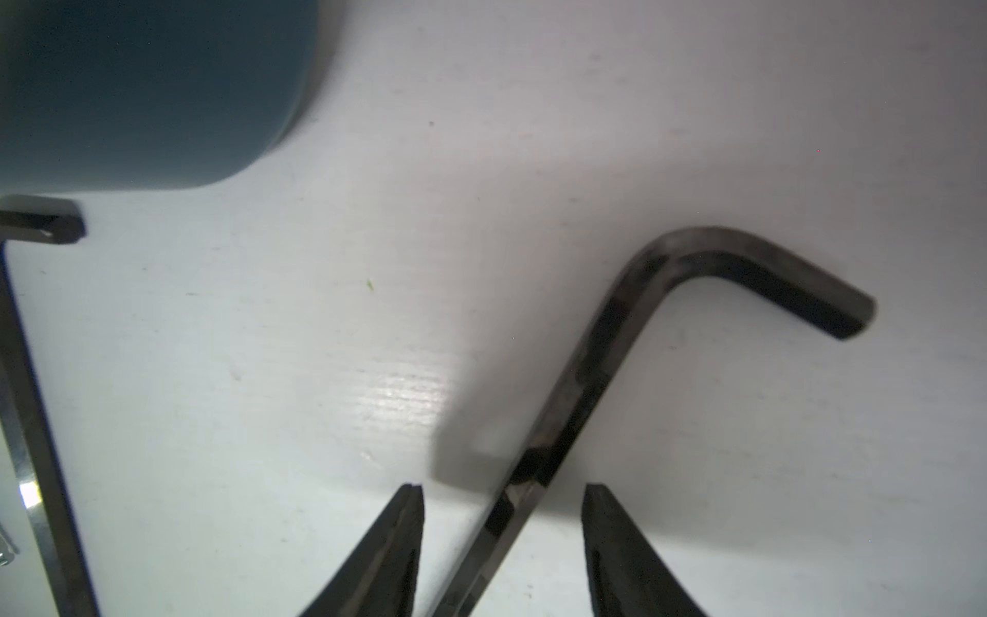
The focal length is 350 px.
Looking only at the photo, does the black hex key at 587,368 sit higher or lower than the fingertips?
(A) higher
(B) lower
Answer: (A)
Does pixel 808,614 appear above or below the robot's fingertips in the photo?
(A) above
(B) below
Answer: (B)
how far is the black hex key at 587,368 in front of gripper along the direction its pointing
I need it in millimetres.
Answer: 11 millimetres
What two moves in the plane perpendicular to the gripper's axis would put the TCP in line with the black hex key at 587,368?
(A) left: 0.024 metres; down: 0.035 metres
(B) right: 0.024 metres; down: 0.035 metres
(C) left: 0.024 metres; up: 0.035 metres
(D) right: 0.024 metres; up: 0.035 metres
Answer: (D)
